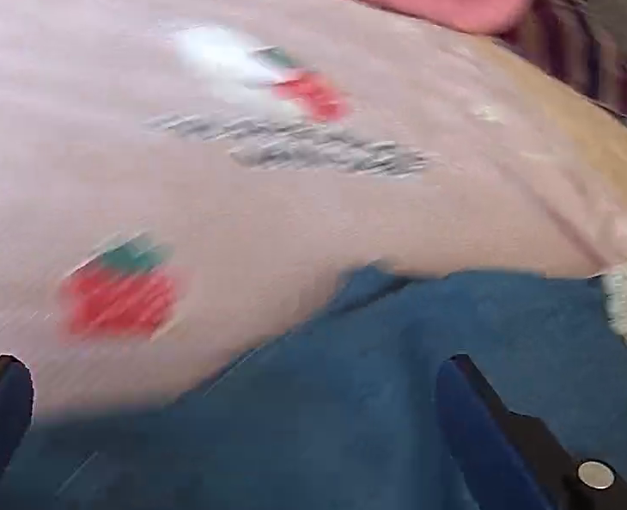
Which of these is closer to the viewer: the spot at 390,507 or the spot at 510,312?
the spot at 390,507
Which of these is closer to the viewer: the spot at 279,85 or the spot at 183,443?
the spot at 183,443
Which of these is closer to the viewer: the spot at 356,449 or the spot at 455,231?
the spot at 356,449
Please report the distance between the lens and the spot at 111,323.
22.4 centimeters
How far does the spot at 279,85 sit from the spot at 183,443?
32.9 centimeters
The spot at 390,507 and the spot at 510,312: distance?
16.0 centimeters
